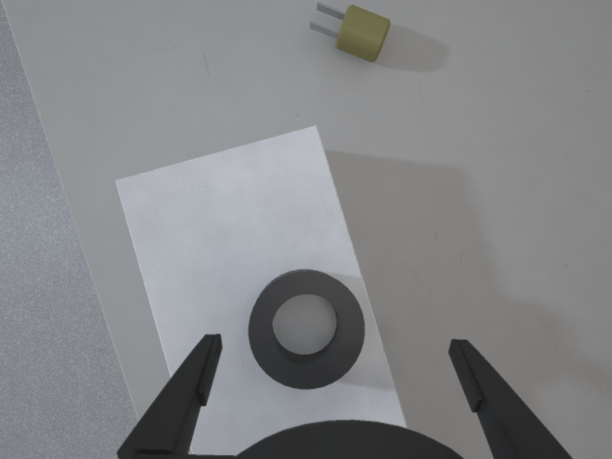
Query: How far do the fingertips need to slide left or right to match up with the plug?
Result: Right by 1.6 centimetres.
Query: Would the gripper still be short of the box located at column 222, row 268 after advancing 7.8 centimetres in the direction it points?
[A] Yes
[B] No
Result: [B] No
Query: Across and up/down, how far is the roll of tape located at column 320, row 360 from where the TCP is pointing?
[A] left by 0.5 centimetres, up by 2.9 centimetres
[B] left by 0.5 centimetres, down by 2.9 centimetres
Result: [B] left by 0.5 centimetres, down by 2.9 centimetres
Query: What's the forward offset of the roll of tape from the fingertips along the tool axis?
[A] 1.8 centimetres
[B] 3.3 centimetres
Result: [A] 1.8 centimetres
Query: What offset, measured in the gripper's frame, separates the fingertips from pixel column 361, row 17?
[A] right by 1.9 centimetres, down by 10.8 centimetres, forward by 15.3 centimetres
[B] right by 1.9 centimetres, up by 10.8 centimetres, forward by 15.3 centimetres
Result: [B] right by 1.9 centimetres, up by 10.8 centimetres, forward by 15.3 centimetres
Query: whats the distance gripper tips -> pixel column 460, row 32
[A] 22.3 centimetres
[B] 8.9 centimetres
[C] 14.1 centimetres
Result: [A] 22.3 centimetres
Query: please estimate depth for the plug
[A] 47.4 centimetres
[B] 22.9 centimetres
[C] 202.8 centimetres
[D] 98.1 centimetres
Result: [B] 22.9 centimetres
